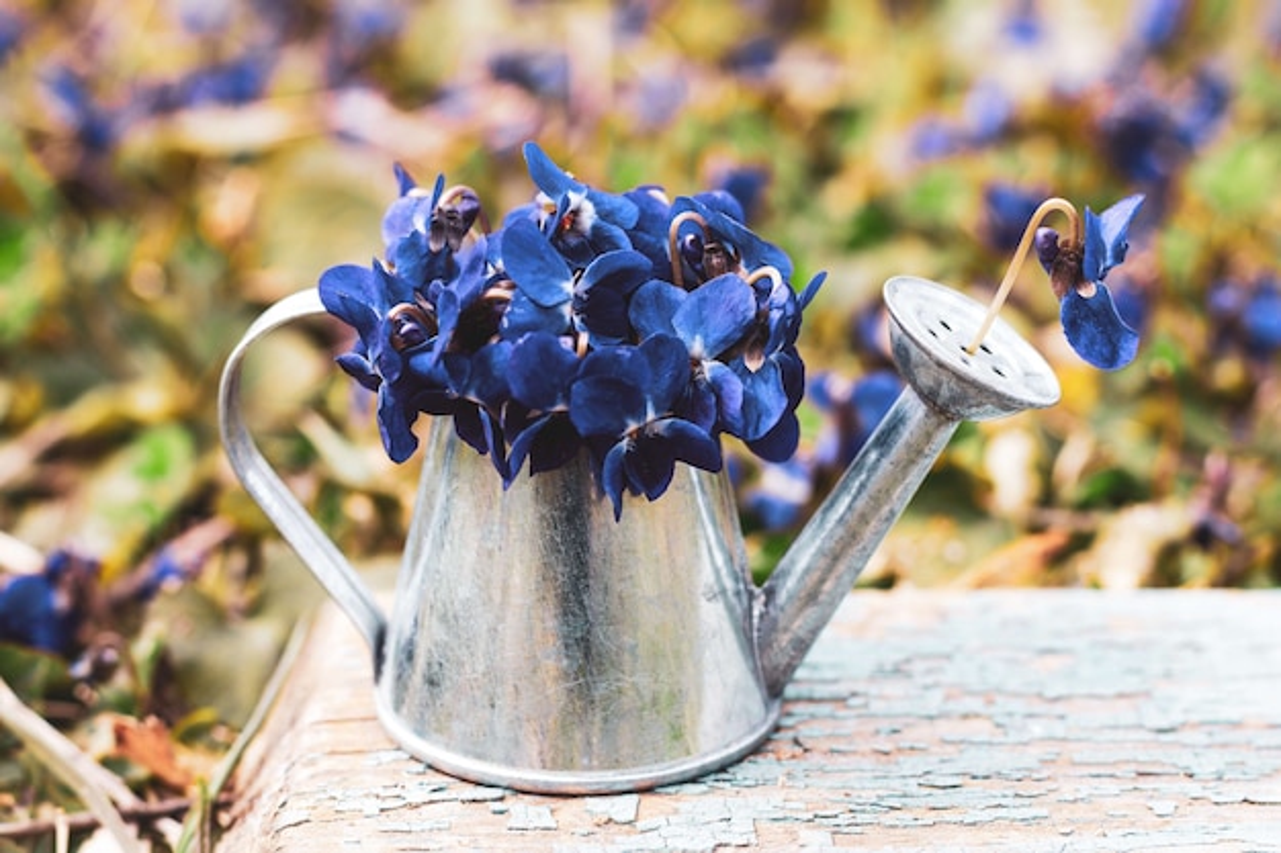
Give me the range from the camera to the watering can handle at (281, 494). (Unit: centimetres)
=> 28cm or so.
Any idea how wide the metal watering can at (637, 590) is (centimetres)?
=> I'd estimate 9cm.
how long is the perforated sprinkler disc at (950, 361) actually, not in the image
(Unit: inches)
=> Best guess, 1in.
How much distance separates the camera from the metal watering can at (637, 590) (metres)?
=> Around 0.26m.
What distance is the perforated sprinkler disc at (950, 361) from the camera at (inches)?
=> It's about 10in away.
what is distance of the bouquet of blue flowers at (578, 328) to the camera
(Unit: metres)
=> It's about 0.24m away.
